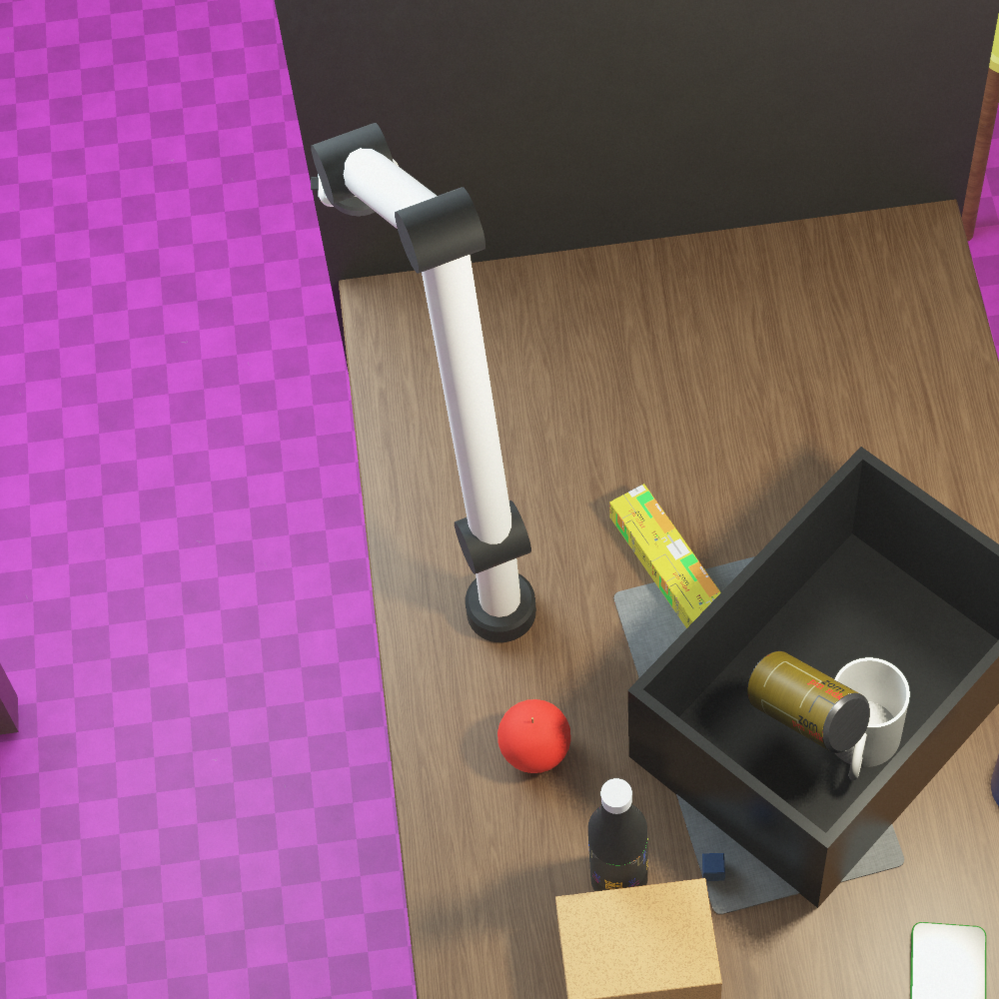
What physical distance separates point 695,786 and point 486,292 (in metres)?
0.709

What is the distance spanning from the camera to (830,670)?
2.756 meters

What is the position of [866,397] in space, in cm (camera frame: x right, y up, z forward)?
(42.5, 11.9, 292.7)

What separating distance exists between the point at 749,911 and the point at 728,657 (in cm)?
28.4

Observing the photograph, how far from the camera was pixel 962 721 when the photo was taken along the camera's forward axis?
2.631 m

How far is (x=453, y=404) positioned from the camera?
2441 millimetres

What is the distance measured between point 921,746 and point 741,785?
0.610ft

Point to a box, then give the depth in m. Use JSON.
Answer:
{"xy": [663, 553], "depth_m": 2.795}

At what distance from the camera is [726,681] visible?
2757mm

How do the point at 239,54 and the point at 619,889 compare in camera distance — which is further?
the point at 239,54

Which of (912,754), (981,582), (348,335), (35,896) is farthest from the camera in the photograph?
(35,896)

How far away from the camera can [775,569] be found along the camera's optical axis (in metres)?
2.688

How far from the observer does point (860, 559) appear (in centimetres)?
282.1

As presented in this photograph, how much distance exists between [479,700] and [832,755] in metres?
0.388

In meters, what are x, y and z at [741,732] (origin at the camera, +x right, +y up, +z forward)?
(0.262, -0.252, 2.726)

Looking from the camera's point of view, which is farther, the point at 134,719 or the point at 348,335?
the point at 134,719

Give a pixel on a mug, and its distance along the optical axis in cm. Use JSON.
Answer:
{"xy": [884, 711], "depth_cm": 272.5}

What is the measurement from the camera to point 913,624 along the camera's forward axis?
9.114ft

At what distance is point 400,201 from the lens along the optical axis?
2279mm
